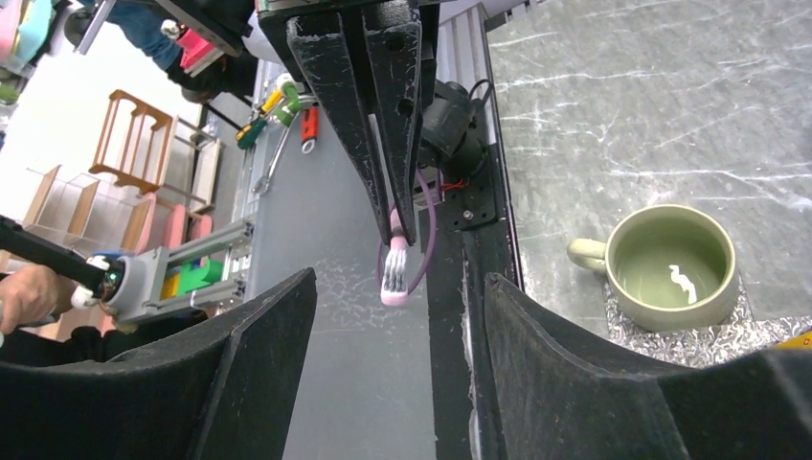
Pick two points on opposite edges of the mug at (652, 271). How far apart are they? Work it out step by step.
Physical size ~ 10.4 cm
Edges: (645, 208), (660, 330)
Apparent size = sqrt((660 - 645)**2 + (330 - 208)**2) = 123 px
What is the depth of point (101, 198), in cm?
214.5
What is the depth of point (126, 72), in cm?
253.7
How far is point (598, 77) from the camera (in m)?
0.523
